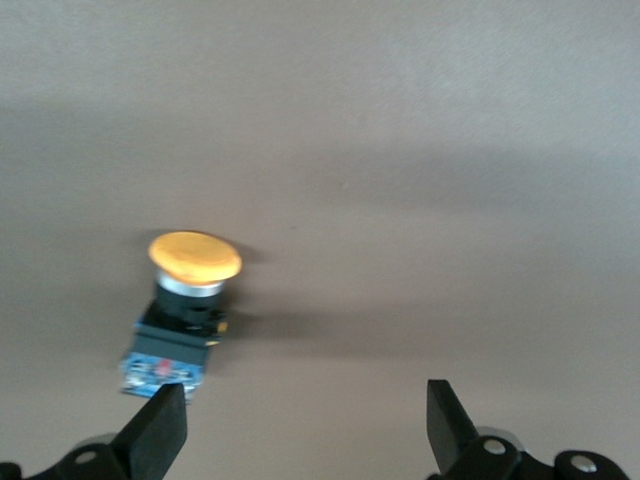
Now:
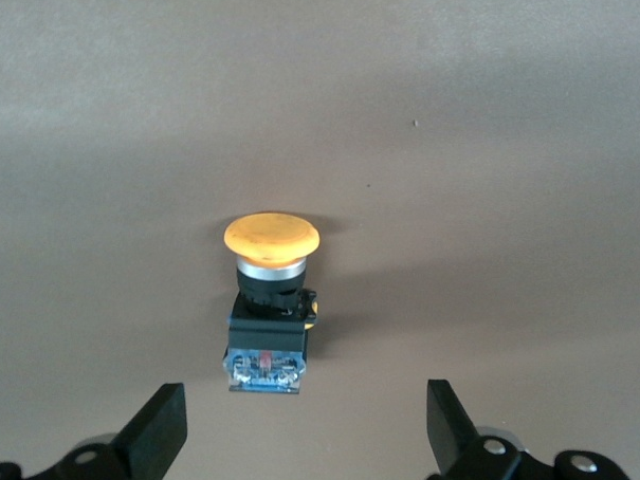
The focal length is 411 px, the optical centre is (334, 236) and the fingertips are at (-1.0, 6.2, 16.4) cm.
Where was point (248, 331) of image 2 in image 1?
[153, 338]
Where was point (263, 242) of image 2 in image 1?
[187, 260]
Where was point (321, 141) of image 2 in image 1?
[258, 181]
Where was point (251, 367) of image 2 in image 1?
[147, 373]
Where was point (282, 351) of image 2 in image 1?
[182, 362]
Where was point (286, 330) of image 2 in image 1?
[190, 343]
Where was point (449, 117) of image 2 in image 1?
[374, 185]
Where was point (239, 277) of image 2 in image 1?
[156, 288]
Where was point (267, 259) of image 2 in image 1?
[187, 276]
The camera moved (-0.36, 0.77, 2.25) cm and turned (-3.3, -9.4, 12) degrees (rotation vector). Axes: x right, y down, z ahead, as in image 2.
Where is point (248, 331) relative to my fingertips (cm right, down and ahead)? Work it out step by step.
In image 1: (153, 338)
Lens distortion: small
Without the rotation = (153, 338) rotated by (3.3, 9.4, -12) degrees = (251, 335)
Shift in y = 335 - 331 = 4 px, too small to triangulate
Depth ~ 17.6 cm
Right of the camera = (x - centre x) * depth / focal length = (248 - 334) * 17.6 / 411 = -3.7 cm
Down from the camera = (y - centre y) * depth / focal length = (331 - 236) * 17.6 / 411 = 4.1 cm
Offset = (right, down, depth) - fingertips = (-3.7, 4.1, 17.6) - (-1.0, 6.2, 16.4) = (-2.7, -2.1, 1.2) cm
Between the fingers? no
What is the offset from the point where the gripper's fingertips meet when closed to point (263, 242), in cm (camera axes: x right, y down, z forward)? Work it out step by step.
In image 1: (187, 260)
Lens distortion: small
Without the rotation = (187, 260) rotated by (3.3, 9.4, -12) degrees = (265, 258)
Shift in y = 258 - 242 = 16 px
Pixels from centre = 258 - 236 = 22 px
Depth = (focal length * move down - pixels from centre * move ahead) / shift = (411 * 0.77 - 22 * 2.25) / 16 = (316.47 - 49.5) / 16 = 266.97 / 16 = 16.7 cm
Right of the camera = (x - centre x) * depth / focal length = (263 - 334) * 16.7 / 411 = -2.9 cm
Down from the camera = (y - centre y) * depth / focal length = (242 - 236) * 16.7 / 411 = 0.2 cm
Offset = (right, down, depth) - fingertips = (-2.9, 0.2, 16.7) - (-1.0, 6.2, 16.4) = (-1.9, -6.0, 0.3) cm
Between the fingers? no
